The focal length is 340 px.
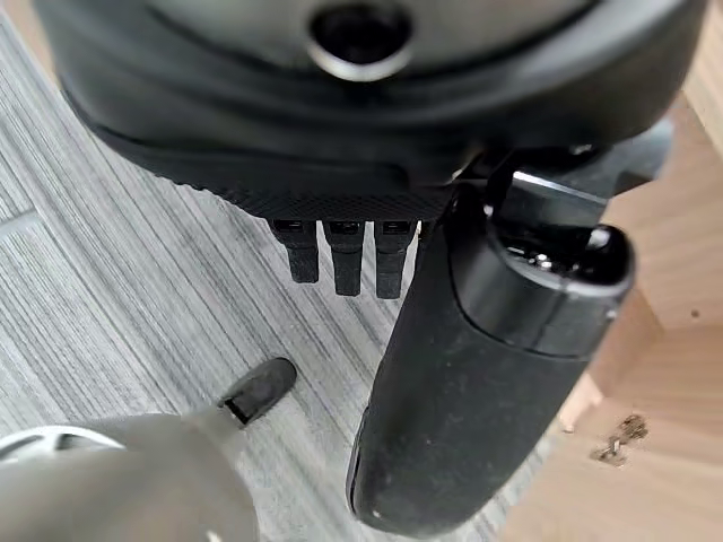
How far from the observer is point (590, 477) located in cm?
51.7

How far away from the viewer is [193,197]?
0.573m

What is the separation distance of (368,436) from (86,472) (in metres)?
0.153

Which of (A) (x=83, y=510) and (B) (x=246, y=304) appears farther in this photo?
(B) (x=246, y=304)

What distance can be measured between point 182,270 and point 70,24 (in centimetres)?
58.8

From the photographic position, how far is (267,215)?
92 millimetres

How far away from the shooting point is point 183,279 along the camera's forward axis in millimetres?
555

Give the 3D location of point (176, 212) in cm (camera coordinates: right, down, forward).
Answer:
(-32.7, -11.7, 56.5)

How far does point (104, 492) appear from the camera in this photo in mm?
150

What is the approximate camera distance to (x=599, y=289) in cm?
5.4

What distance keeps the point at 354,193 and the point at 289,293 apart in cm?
55.4

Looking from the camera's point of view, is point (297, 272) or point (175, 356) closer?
point (297, 272)

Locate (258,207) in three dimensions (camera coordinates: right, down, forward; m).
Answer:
(-0.030, -0.019, 0.086)

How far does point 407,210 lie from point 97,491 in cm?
17.8

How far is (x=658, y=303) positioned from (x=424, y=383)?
2.620ft

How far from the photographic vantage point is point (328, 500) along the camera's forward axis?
573 millimetres

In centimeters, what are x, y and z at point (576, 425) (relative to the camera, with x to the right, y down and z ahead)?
(35.1, 24.7, 60.7)

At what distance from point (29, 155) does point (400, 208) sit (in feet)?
2.335

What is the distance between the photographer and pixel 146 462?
7.25 inches

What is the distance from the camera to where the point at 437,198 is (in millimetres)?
78

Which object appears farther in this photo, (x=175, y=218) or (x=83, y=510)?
(x=175, y=218)
